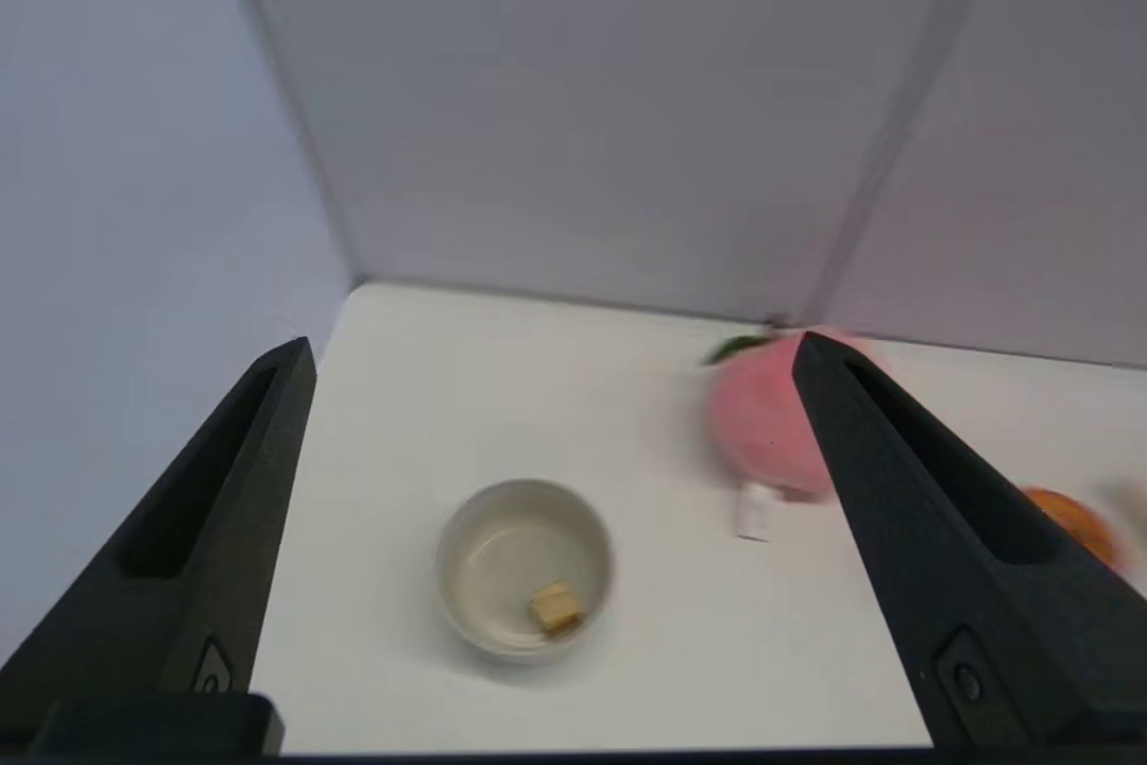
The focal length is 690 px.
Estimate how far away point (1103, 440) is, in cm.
49.3
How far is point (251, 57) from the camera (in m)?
0.445
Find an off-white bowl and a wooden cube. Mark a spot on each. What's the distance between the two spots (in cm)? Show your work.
Off-white bowl: at (468, 538), depth ≈ 46.8 cm
Wooden cube: at (557, 607), depth ≈ 44.2 cm
Difference in the image plane ≈ 6.9 cm
Depth difference = 46.8 - 44.2 = 2.6 cm
Total distance = √(difference in the image plane² + depth difference²) = √(6.9² + 2.6²) = 7.4 cm
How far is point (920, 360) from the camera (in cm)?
54.6
